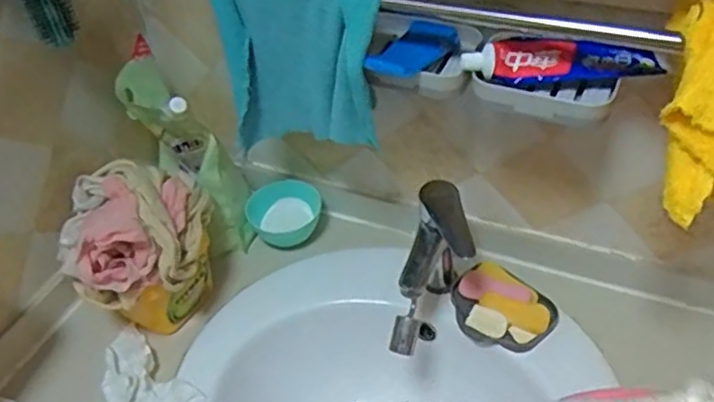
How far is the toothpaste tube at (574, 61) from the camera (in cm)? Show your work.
Edge pixels: (459, 61), (659, 61)
True size ≈ 18.2 cm
Size in the image = 659 - 459 = 200 px
Focal length ≈ 660 px
Depth = focal length × true size / size in the image = 660 × 18.2 / 200 = 60.1 cm
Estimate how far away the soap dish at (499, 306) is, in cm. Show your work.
Edge pixels: (457, 280), (543, 339)
True size ≈ 12.6 cm
Size in the image = √((543 - 457)² + (339 - 280)²) = 104 px
Depth = focal length × true size / size in the image = 660 × 12.6 / 104 = 80.0 cm
